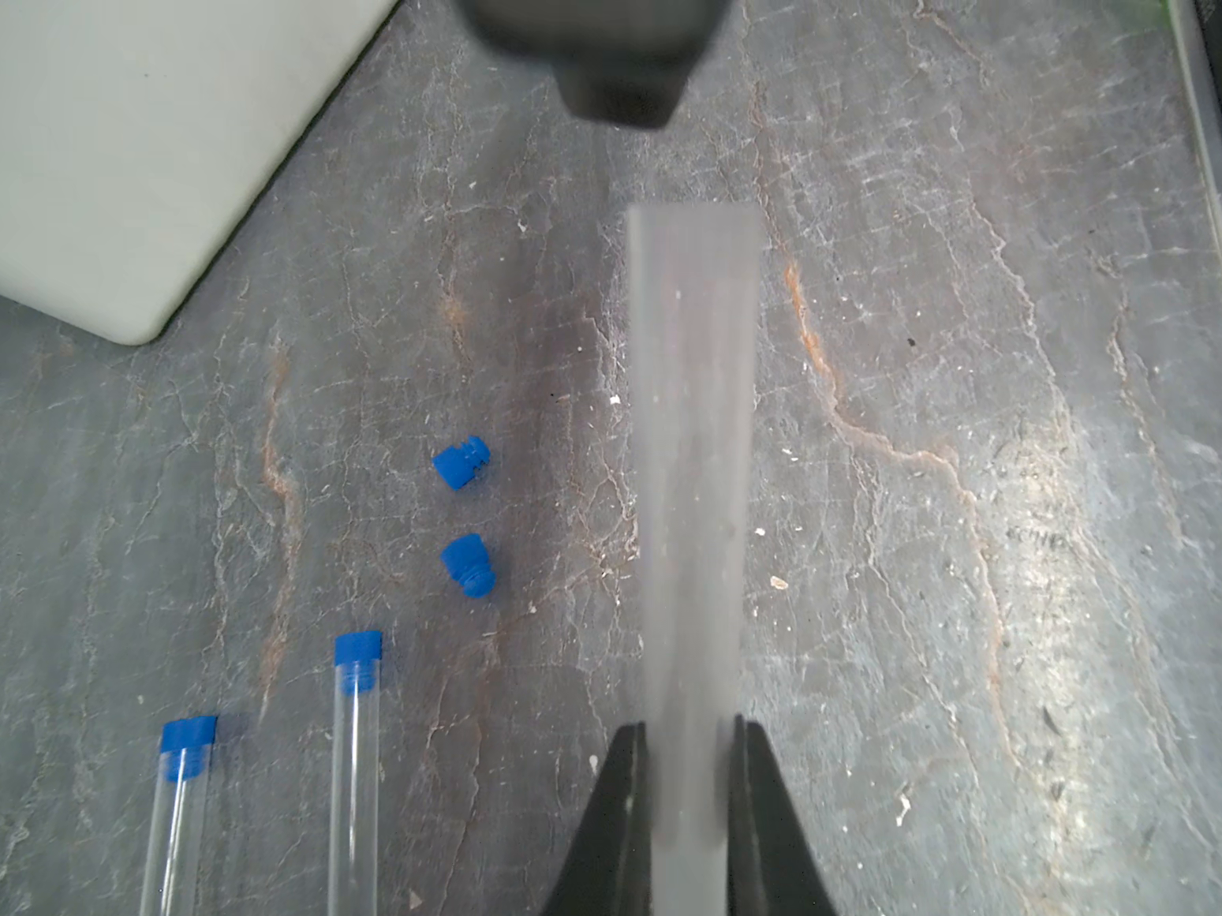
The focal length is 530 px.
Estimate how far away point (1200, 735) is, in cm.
15.8
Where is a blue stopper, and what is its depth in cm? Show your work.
Location: (465, 557)
Edges: (457, 540), (484, 595)
Span in pixels = √((484 − 457)² + (595 − 540)²) = 61 px
Real span ≈ 2.4 cm
Distance from the camera = focal length × real span ÷ span in pixels = 530 × 2.4 ÷ 61 = 20.9 cm
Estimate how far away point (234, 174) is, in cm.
30.3
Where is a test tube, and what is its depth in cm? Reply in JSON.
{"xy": [355, 718], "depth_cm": 20.9}
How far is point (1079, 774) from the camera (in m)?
0.161
